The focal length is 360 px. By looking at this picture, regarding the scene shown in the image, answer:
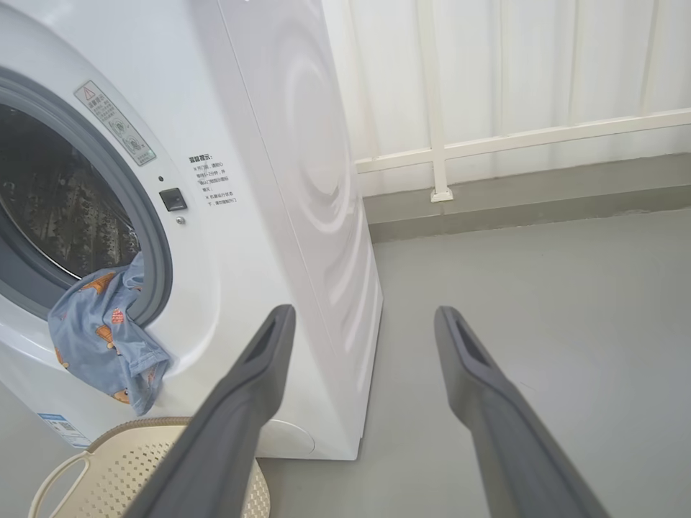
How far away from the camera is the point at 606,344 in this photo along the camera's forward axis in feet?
2.07

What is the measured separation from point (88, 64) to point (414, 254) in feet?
3.13

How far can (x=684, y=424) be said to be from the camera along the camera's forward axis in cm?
46.5

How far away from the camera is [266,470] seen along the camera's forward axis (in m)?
0.58

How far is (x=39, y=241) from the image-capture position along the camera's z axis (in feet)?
1.85

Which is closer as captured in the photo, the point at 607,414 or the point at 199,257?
the point at 199,257

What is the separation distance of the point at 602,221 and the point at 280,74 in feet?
3.41

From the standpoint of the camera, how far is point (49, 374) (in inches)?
21.69

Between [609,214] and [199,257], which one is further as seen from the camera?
[609,214]

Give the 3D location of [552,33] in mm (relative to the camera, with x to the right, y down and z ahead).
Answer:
(591, -646, 1028)

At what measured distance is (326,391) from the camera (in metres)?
0.46

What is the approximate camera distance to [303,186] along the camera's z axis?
44.2 cm

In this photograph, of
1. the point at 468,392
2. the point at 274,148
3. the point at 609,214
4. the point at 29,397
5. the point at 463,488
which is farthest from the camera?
the point at 609,214

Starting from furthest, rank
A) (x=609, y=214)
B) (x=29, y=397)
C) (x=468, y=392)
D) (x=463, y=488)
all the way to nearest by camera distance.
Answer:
(x=609, y=214) → (x=29, y=397) → (x=463, y=488) → (x=468, y=392)

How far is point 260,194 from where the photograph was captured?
34.4cm

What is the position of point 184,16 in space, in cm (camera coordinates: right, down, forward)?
(-11.8, -17.7, 27.1)

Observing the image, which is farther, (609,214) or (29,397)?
(609,214)

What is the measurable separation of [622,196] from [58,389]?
142.5cm

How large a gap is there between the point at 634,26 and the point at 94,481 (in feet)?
5.34

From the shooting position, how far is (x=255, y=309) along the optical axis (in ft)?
1.31

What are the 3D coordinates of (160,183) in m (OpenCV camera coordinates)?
(-0.186, -0.075, 0.365)

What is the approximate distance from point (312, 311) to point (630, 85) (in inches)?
48.51

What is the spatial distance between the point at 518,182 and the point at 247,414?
138.4cm
